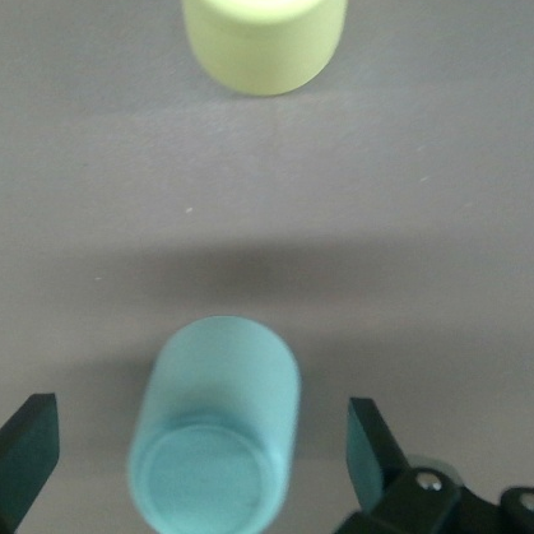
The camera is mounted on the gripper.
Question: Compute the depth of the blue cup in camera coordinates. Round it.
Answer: 17 centimeters.

